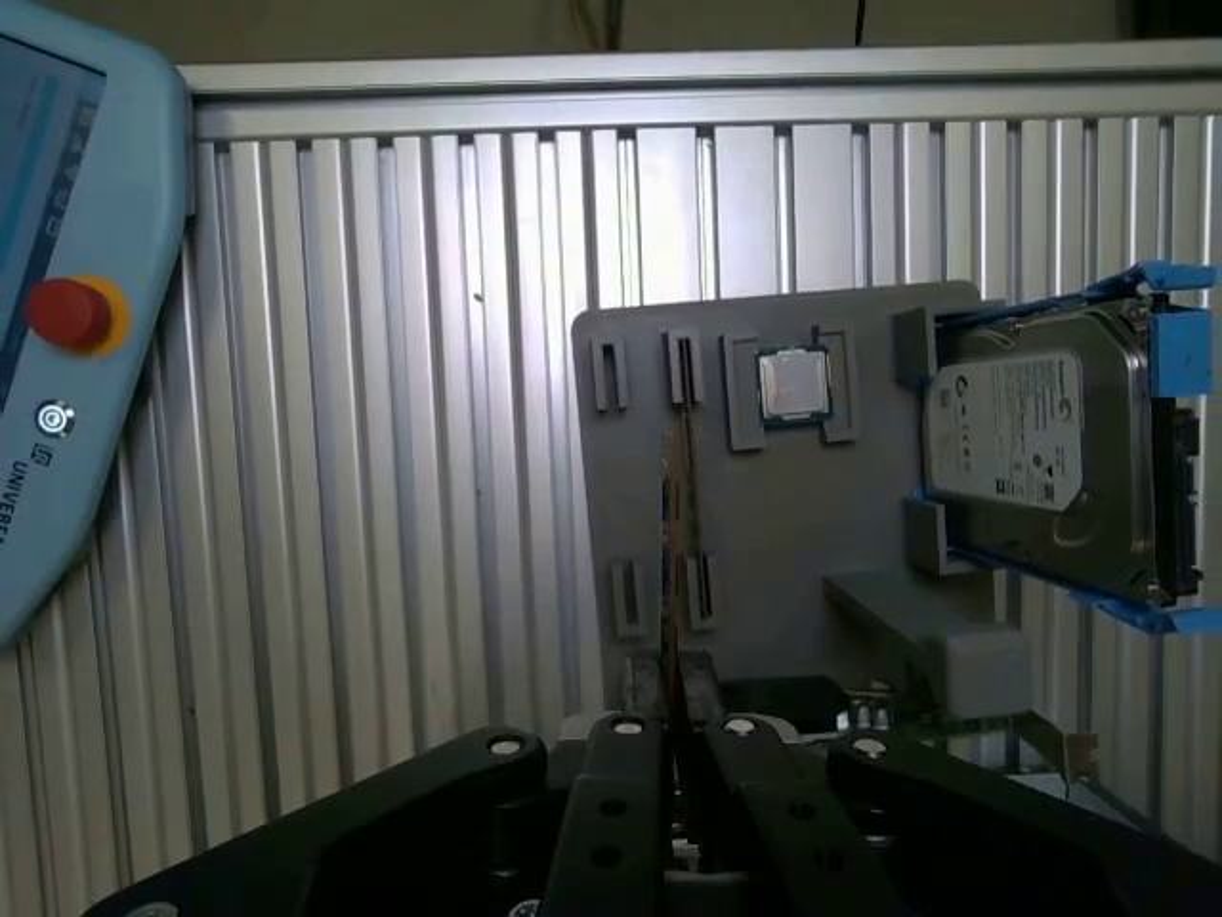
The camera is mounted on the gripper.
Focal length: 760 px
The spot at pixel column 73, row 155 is 3 cm above the table.
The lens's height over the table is 38 cm.
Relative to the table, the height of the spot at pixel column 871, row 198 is 0 cm.
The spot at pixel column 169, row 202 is 3 cm above the table.
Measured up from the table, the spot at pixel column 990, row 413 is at 7 cm.
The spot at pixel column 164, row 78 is 3 cm above the table.
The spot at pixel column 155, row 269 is 3 cm above the table.
